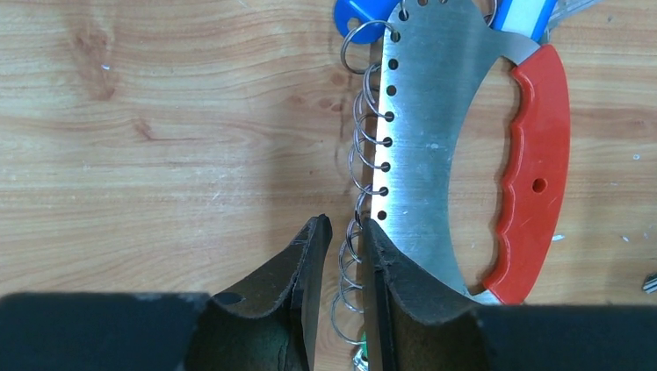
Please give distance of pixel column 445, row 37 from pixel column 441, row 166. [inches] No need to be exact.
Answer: 2 in
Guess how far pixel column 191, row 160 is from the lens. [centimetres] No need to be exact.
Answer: 15 cm
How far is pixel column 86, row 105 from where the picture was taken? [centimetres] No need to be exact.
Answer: 15 cm
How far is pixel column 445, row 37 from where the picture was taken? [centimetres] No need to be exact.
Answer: 15 cm
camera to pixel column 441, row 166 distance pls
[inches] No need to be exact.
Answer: 6 in
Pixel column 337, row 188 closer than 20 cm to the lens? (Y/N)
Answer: Y
